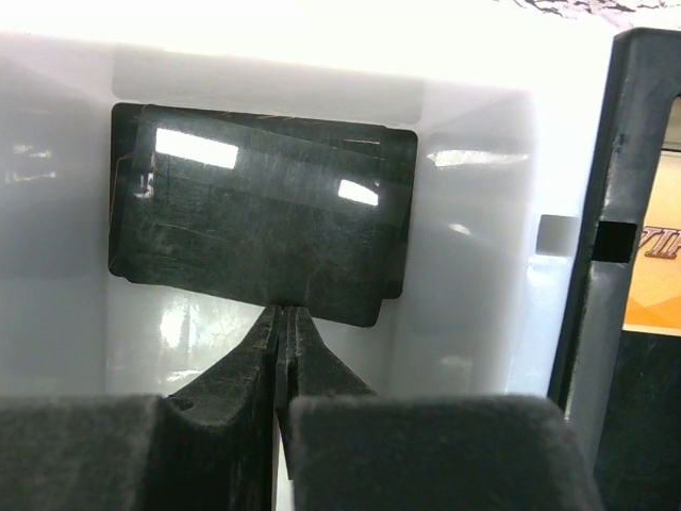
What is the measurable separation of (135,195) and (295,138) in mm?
55

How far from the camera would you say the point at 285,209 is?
15.1 cm

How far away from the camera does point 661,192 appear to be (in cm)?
15.9

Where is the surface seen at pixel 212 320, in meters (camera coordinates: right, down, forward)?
(-0.044, 0.022, 0.155)

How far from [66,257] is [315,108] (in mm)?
84

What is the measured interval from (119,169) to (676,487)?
23.1 cm

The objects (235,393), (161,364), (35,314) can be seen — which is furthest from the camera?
(161,364)

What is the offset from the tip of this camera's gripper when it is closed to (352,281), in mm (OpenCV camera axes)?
(22, -10, 9)

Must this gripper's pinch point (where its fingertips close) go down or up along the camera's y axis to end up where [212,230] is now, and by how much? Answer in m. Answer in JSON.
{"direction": "up", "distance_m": 0.028}

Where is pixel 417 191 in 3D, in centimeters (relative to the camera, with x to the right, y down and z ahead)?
(2.5, -2.1, 15.3)

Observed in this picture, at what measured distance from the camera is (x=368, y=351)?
6.42 inches

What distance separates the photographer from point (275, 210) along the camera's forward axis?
15.0 cm

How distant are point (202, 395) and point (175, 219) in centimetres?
8.5

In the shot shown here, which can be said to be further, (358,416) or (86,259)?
(86,259)

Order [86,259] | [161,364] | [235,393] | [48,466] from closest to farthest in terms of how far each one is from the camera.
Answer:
[48,466], [235,393], [86,259], [161,364]

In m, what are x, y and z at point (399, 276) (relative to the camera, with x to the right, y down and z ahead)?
(0.020, 0.007, 0.159)

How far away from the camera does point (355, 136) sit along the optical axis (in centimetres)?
14.9

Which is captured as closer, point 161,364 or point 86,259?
point 86,259

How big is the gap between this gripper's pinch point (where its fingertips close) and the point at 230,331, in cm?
2.3

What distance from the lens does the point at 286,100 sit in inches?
5.32

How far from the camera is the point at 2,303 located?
97 millimetres

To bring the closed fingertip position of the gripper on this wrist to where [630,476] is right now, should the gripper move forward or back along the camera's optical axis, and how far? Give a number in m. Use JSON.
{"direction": "forward", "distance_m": 0.031}

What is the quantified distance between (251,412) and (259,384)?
0.014m

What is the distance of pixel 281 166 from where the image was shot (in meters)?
0.148

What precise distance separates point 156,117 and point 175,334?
72 mm

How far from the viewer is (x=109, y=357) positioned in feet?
0.505

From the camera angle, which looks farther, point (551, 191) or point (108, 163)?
point (108, 163)
